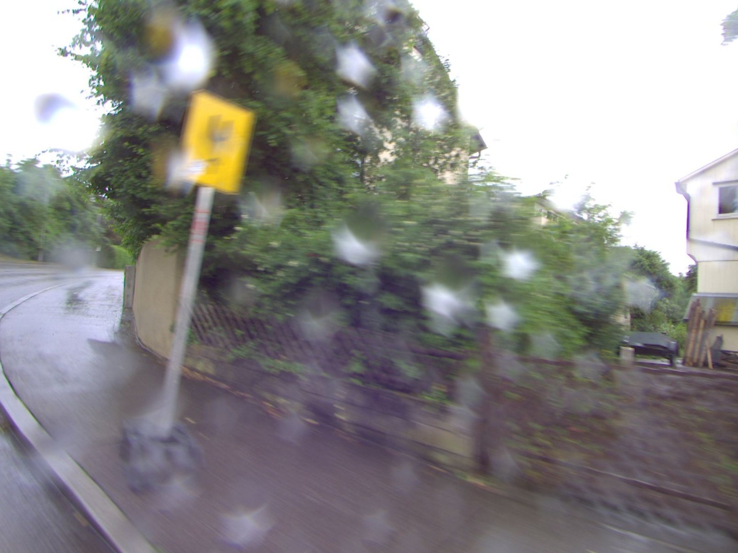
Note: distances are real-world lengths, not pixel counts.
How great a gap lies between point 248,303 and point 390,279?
8.92 ft

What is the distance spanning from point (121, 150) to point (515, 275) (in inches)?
235

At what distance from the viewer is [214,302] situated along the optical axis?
7.49m

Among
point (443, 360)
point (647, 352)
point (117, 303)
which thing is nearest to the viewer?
point (443, 360)

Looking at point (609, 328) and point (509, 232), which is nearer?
point (509, 232)

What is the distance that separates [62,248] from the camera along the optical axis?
50.3 meters

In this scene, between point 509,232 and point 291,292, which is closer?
point 509,232

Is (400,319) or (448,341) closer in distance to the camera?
(448,341)

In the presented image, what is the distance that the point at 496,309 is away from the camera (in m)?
4.59

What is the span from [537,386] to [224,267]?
4709 mm

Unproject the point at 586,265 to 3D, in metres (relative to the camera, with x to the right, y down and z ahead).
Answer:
(3.50, -0.17, 7.17)

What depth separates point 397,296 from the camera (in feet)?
17.1

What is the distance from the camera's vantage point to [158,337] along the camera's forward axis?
24.2 ft

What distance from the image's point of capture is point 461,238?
468 cm

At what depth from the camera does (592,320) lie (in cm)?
715

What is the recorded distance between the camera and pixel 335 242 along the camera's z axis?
5.42 m

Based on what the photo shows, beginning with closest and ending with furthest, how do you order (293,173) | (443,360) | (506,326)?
1. (443,360)
2. (506,326)
3. (293,173)

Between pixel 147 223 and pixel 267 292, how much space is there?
125 inches

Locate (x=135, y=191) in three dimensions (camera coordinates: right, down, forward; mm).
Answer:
(-3310, -1161, 6677)

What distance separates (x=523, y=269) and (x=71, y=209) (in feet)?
209

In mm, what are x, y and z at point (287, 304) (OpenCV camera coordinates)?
(-1048, 354, 5905)

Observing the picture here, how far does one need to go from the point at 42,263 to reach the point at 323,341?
5047cm

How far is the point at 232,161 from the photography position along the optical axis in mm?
3491
